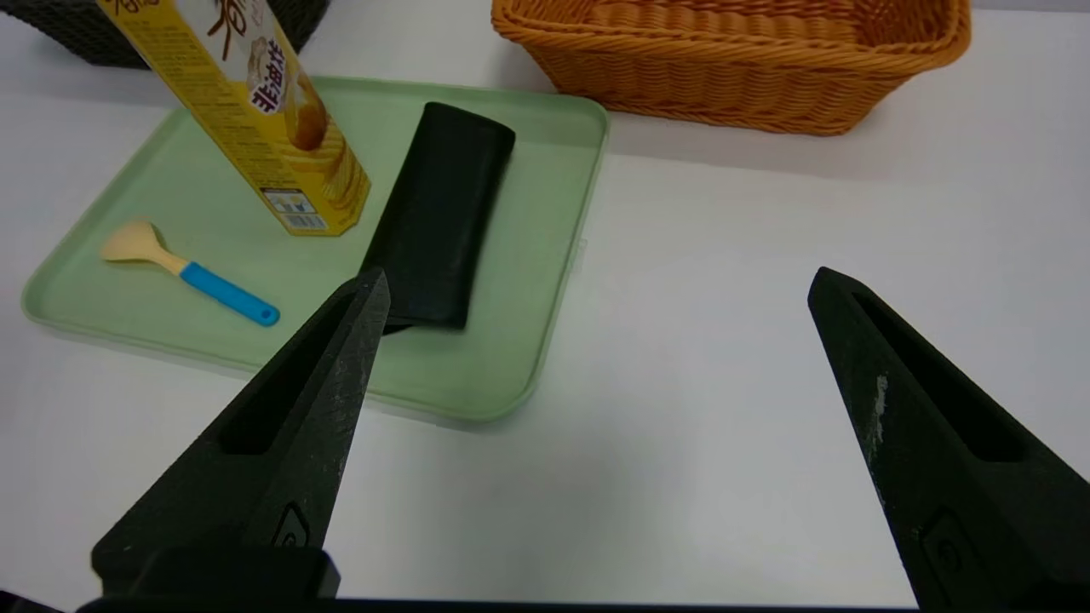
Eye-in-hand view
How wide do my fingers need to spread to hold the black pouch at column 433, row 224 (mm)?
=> 66 mm
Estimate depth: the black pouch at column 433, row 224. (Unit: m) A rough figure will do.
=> 0.34 m
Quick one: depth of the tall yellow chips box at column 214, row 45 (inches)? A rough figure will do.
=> 10 in
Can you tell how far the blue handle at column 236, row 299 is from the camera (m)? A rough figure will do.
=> 0.36 m
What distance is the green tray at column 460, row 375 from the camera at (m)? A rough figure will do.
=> 0.33 m
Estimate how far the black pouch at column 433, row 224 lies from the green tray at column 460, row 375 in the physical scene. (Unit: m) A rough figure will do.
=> 0.10 m
